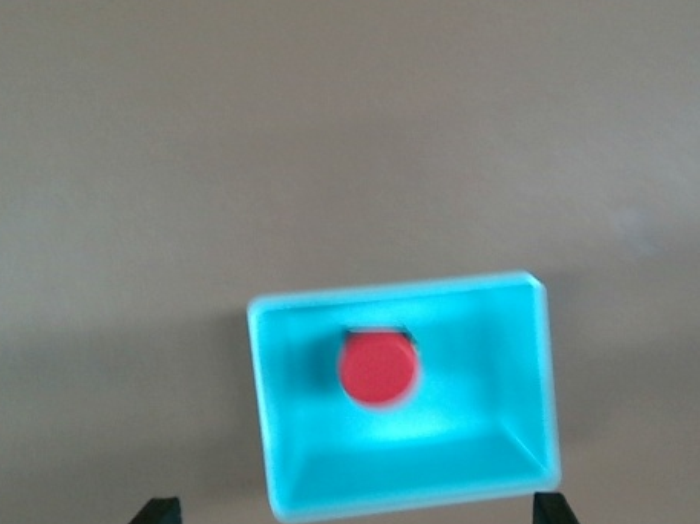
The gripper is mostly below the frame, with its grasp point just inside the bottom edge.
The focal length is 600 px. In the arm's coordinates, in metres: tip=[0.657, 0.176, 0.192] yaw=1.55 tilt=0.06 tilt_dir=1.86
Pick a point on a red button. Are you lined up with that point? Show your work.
Red button: pixel (376, 371)
Going straight down, the gripper lands at: (361, 396)
Error right in the image ≈ 0.007 m
Error up in the image ≈ 0.012 m
Image right, in the arm's axes = (cos(yaw), sin(yaw)) = (cos(1.55), sin(1.55)) = (0.021, 1.000)
Image up, in the arm's axes = (-sin(yaw), cos(yaw)) = (-1.000, 0.021)
Move = error right × image right + error up × image up = 0.007 × (0.021, 1.000) + 0.012 × (-1.000, 0.021) = (-0.012, 0.007) m
Target = tip + move = (0.657, 0.176) + (-0.012, 0.007) = (0.645, 0.183) m
Length of the move = √((-0.012)² + 0.007²) = 0.014 m
Lined up (within 0.02 m)? 0.014 < 0.02, so yes
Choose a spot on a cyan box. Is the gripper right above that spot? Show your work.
Cyan box: pixel (271, 414)
Going straight down, the gripper lands at: (361, 396)
Error right in the image ≈ -0.046 m
Error up in the image ≈ -0.011 m
Image right, in the arm's axes = (cos(yaw), sin(yaw)) = (cos(1.55), sin(1.55)) = (0.021, 1.000)
Image up, in the arm's axes = (-sin(yaw), cos(yaw)) = (-1.000, 0.021)
Move = error right × image right + error up × image up = -0.046 × (0.021, 1.000) + (-0.011) × (-1.000, 0.021) = (0.010, -0.046) m
Target = tip + move = (0.657, 0.176) + (0.010, -0.046) = (0.667, 0.130) m
Length of the move = √(0.010² + (-0.046)²) = 0.047 m
Lined up (within 0.02 m)? 0.047 ≥ 0.02, so no
